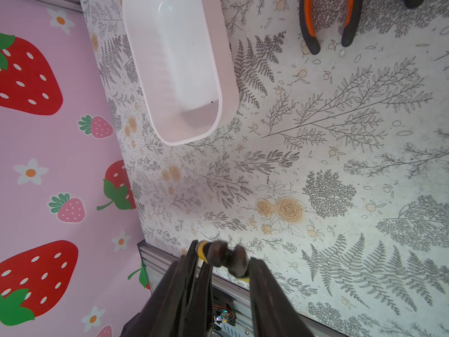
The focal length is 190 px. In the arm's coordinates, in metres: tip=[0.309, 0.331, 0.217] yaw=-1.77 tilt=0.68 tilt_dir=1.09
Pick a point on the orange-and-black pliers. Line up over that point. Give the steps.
Orange-and-black pliers: at (351, 15)
Spot straight below the gripper: (312, 168)
Error right in the picture ≈ 0.019 m
Error up in the picture ≈ 0.153 m
Picture right, in the arm's axes = (cos(yaw), sin(yaw)) = (cos(-1.77), sin(-1.77)) = (-0.198, -0.980)
Picture up, in the arm's axes = (-sin(yaw), cos(yaw)) = (0.980, -0.198)
Move = error right × picture right + error up × picture up = 0.019 × (-0.198, -0.980) + 0.153 × (0.980, -0.198) = (0.146, -0.049) m
Goal = tip + move = (0.309, 0.331) + (0.146, -0.049) = (0.455, 0.282) m
Length of the move = √(0.146² + (-0.049)²) = 0.154 m
Lined up already (within 0.02 m)? 0.154 ≥ 0.02, so no
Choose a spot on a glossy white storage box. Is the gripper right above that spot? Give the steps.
Glossy white storage box: at (175, 31)
Spot straight below the gripper: (312, 168)
Error right in the picture ≈ -0.248 m
Error up in the picture ≈ 0.194 m
Picture right, in the arm's axes = (cos(yaw), sin(yaw)) = (cos(-1.77), sin(-1.77)) = (-0.198, -0.980)
Picture up, in the arm's axes = (-sin(yaw), cos(yaw)) = (0.980, -0.198)
Move = error right × picture right + error up × picture up = -0.248 × (-0.198, -0.980) + 0.194 × (0.980, -0.198) = (0.239, 0.205) m
Goal = tip + move = (0.309, 0.331) + (0.239, 0.205) = (0.548, 0.536) m
Length of the move = √(0.239² + 0.205²) = 0.315 m
Lined up (within 0.02 m)? 0.315 ≥ 0.02, so no
